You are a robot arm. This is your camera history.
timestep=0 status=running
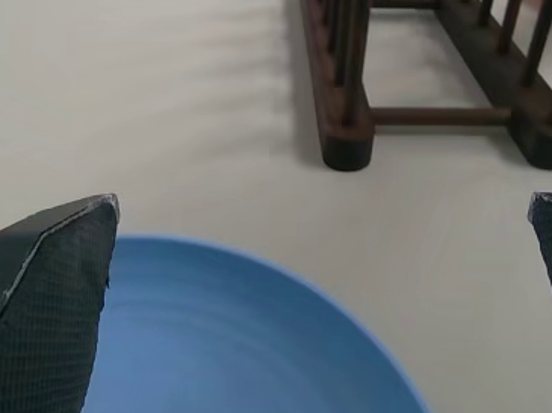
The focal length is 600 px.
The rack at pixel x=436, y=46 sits 38.7 cm from the camera.
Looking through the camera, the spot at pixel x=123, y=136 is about 30.6 cm away.
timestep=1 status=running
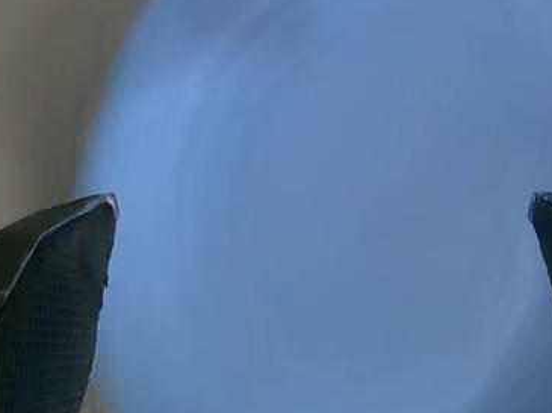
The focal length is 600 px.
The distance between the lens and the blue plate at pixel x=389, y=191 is 16.9 cm.
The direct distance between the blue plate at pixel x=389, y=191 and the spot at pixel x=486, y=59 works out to 5.2 cm.
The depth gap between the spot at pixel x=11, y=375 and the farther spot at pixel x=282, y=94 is 8.7 cm.
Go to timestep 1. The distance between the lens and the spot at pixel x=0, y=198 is 13.3 cm.
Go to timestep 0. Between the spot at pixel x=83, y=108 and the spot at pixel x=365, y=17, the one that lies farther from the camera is the spot at pixel x=83, y=108.
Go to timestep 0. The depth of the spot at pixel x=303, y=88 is 34.4 cm.
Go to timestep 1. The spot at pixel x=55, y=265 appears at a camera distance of 7.8 cm.
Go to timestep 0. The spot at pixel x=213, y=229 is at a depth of 25.5 cm.
